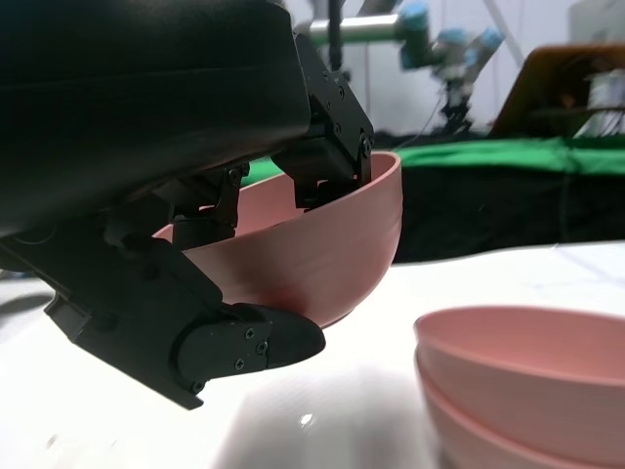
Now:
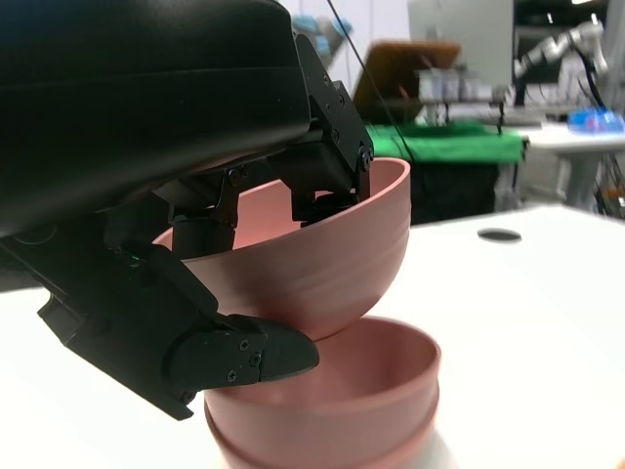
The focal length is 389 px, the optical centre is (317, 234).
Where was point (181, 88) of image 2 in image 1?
on the gripper
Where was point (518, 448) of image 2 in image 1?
out of view
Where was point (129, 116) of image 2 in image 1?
on the gripper
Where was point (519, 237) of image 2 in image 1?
out of view
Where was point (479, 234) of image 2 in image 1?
out of view
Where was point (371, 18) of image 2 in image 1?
[522, 28]
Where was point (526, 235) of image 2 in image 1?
out of view
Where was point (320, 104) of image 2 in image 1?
on the gripper
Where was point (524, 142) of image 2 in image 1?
out of view
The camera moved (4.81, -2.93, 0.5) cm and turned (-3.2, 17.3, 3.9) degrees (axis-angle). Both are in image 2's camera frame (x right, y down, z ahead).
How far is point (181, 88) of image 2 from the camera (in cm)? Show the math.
In image 1: it moves with the camera, so can't triangulate
Depth ≈ 6.5 cm
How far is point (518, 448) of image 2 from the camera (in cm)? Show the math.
In image 1: out of view, so can't triangulate
Depth ≈ 23.2 cm
